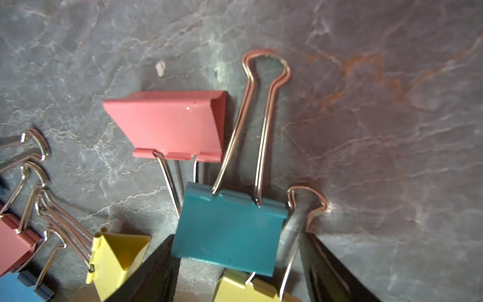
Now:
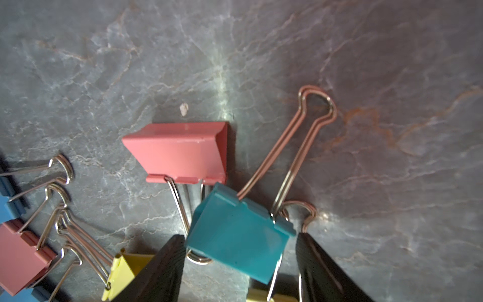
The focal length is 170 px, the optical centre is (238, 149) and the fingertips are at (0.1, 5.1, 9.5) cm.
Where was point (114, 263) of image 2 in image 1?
[94, 243]
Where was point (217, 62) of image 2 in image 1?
[194, 7]
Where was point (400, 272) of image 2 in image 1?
[406, 247]
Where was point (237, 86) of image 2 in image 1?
[219, 36]
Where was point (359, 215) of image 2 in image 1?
[361, 184]
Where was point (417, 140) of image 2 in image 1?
[430, 91]
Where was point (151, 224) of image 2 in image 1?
[134, 202]
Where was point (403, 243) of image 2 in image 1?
[410, 215]
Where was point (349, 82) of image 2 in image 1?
[348, 22]
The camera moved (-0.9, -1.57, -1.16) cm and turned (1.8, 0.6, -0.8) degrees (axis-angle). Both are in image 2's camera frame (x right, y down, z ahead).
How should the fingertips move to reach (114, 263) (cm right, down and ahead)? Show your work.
Same point in image 1: (94, 243)
Lens distortion: small
Corrected for the turn = (94, 243) rotated by (-1.8, -0.6, 0.8) degrees = (87, 249)
Parallax in x = 87 − 114 = -27 px
Pixels from centre = 87 − 238 = -151 px
Depth = (focal length × move right − pixels from centre × move ahead) / parallax = (170 × (-0.9) − (-151) × (-1.16)) / (-27) = (-153 − 175.16) / (-27) = -328.16 / (-27) = 12.2 cm
Right of the camera ≈ -9.0 cm
Down from the camera ≈ 7.7 cm
Offset = (right, down, depth) − fingertips = (-9.0, 7.7, 12.2) − (0.1, 5.1, 9.5) = (-9.1, 2.6, 2.7) cm
Between the fingers? no
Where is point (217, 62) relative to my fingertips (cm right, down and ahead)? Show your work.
Same point in image 1: (194, 7)
Lens distortion: small
Corrected for the turn = (194, 7) rotated by (-1.8, -0.6, 0.8) degrees = (195, 15)
Parallax in y = 15 − 62 = -47 px
Pixels from centre = 15 − 149 = -134 px
Depth = (focal length × move down − pixels from centre × move ahead) / parallax = (170 × (-1.57) − (-134) × (-1.16)) / (-47) = (-266.9 − 155.44) / (-47) = -422.34 / (-47) = 9.0 cm
Right of the camera ≈ -1.1 cm
Down from the camera ≈ -4.3 cm
Offset = (right, down, depth) − fingertips = (-1.1, -4.3, 9.0) − (0.1, 5.1, 9.5) = (-1.2, -9.4, -0.5) cm
Between the fingers? no
